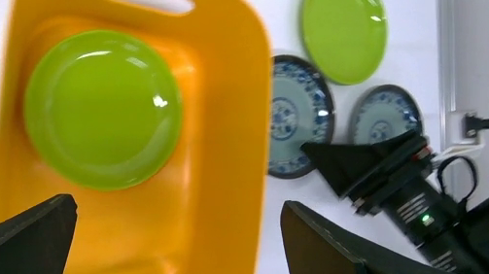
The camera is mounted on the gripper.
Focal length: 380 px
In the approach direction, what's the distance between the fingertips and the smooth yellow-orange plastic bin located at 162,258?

4 inches

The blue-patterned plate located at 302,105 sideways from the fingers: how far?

6 inches right

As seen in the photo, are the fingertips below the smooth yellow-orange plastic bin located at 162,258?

No

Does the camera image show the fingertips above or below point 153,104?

Below

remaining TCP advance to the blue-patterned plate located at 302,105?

11 inches

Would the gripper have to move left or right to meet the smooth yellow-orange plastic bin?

Left

